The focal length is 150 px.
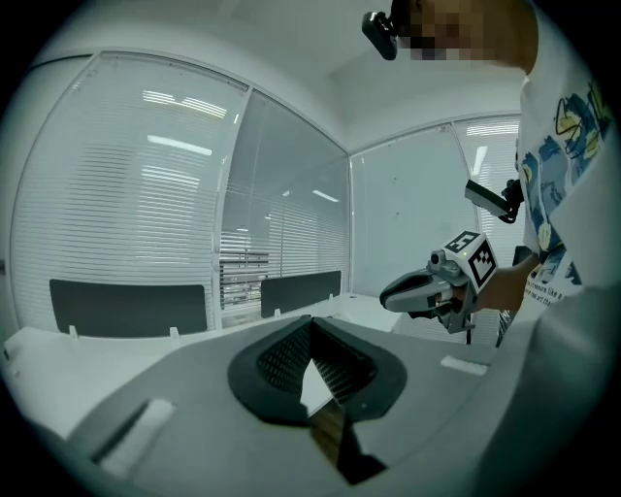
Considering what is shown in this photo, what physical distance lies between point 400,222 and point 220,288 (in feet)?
4.67

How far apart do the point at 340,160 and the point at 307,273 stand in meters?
1.25

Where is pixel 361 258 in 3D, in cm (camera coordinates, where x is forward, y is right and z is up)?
(144.7, 52.3, -12.8)

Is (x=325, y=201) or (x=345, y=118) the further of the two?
(x=345, y=118)

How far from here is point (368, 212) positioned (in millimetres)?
1406

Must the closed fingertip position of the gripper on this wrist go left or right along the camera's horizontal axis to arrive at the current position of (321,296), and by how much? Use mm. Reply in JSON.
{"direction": "right", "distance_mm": 85}

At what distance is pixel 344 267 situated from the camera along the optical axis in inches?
57.07

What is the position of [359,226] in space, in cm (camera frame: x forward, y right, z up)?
(147.7, 51.4, 20.3)

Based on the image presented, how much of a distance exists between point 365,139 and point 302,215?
4.074 feet

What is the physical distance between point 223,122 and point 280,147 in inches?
16.61

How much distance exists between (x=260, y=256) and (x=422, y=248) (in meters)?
1.24

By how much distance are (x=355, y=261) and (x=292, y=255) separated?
77.8 centimetres

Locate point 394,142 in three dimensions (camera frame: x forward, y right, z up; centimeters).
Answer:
(118.2, 85.2, 105.3)

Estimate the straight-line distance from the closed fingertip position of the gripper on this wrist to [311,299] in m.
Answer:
1.02

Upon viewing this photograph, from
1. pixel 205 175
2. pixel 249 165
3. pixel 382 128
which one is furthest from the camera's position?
pixel 382 128

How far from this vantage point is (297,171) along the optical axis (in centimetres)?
104.1

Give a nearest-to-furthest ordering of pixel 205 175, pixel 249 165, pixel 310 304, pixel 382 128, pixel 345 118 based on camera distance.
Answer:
pixel 205 175 → pixel 249 165 → pixel 310 304 → pixel 382 128 → pixel 345 118

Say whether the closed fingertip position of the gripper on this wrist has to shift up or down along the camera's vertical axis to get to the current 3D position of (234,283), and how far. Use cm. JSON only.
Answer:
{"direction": "down", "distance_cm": 14.8}

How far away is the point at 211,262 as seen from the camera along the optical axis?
634 millimetres

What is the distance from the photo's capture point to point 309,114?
3.626 feet

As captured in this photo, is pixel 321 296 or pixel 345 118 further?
pixel 345 118

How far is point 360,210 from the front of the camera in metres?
1.47

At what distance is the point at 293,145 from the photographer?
101.5 centimetres

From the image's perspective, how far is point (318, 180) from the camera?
1.20 m

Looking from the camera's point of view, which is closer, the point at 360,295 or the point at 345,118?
the point at 360,295

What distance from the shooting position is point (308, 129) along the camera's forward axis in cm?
112.8

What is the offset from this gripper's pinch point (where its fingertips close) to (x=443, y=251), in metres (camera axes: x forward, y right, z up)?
(0.112, 0.246, 0.042)
